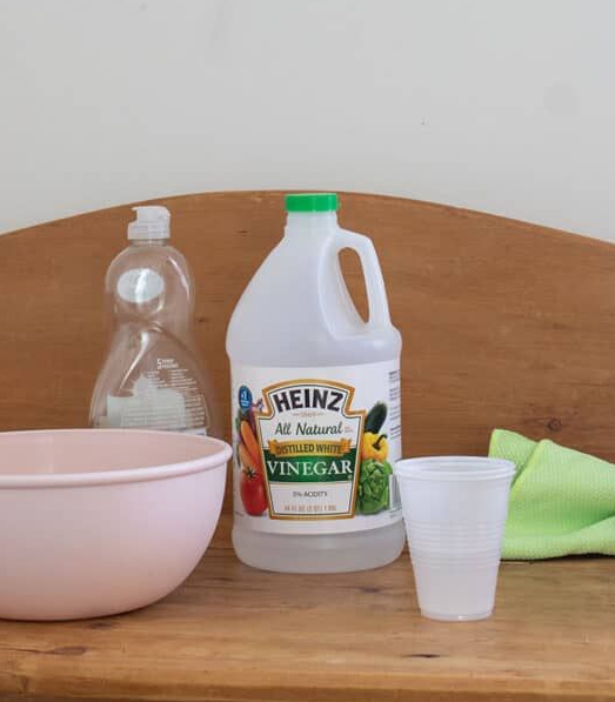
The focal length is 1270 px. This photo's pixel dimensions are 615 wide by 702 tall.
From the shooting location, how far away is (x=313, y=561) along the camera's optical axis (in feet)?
3.29

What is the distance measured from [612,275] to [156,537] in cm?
52

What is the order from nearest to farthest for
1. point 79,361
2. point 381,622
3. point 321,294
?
point 381,622, point 321,294, point 79,361

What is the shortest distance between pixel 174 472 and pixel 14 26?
63cm

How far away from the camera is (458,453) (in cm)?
117

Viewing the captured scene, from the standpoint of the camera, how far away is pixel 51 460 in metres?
1.04

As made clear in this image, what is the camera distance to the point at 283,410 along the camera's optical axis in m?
0.97

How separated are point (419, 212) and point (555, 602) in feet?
1.32

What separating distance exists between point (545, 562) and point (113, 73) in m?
0.63

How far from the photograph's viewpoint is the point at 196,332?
1.19 metres

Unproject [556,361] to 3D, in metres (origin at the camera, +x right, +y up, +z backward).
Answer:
(0.23, -0.01, -1.16)

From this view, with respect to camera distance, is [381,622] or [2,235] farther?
[2,235]

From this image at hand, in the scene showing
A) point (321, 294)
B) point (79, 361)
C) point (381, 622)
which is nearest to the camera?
point (381, 622)

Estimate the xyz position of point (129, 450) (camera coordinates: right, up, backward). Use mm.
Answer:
(-143, -81, -1022)

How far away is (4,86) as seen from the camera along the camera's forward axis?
1.28 metres

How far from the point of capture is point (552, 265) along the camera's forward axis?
3.79 ft

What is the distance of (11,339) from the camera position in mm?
1213

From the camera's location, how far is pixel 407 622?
860 mm

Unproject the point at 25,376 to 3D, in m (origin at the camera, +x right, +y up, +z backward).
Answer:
(-0.27, -0.02, -1.21)

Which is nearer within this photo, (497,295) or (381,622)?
(381,622)

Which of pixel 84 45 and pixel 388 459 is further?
pixel 84 45

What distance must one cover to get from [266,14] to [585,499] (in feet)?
1.82

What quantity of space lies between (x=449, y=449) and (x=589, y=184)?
0.95 feet
